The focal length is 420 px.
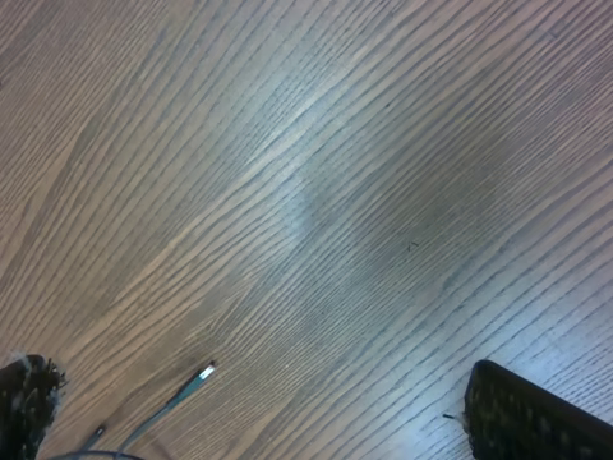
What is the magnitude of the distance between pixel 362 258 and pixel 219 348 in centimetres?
14.4

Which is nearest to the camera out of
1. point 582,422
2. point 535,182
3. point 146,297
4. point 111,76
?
point 582,422

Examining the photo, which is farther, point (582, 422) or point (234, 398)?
point (234, 398)

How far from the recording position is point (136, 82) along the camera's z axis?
0.319 m

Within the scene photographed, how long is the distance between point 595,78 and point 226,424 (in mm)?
380

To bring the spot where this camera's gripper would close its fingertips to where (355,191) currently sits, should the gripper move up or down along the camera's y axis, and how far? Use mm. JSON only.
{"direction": "up", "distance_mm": 63}

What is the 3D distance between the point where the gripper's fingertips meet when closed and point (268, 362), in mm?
264

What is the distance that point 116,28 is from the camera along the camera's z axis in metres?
0.313

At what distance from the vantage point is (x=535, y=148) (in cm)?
29.3

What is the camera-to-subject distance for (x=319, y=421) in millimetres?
349

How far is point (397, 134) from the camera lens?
0.302 metres

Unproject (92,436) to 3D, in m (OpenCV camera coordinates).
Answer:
(-0.208, 0.201, 0.383)

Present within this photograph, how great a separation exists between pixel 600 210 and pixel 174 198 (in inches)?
12.09

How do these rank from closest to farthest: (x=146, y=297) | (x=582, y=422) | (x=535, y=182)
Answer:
(x=582, y=422), (x=535, y=182), (x=146, y=297)

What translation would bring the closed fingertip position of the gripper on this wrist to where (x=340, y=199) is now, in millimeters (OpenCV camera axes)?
(34, -57, 221)

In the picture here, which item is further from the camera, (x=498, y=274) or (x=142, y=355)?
(x=142, y=355)

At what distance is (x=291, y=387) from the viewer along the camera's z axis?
0.347 m

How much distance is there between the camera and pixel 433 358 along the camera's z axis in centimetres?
32.8

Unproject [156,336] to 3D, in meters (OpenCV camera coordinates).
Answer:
(-0.133, 0.095, 0.355)

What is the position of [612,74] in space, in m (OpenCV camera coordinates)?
(0.193, -0.099, 0.280)

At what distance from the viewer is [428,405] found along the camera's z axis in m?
0.335

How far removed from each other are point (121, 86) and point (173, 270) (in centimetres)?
15.6

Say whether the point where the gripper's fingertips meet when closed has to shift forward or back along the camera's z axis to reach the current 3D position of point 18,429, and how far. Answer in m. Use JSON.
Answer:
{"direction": "back", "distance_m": 0.018}

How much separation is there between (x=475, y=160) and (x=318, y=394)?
0.218 metres

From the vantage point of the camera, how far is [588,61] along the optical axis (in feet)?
0.921

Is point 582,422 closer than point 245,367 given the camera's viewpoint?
Yes

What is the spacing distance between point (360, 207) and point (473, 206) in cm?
7.8
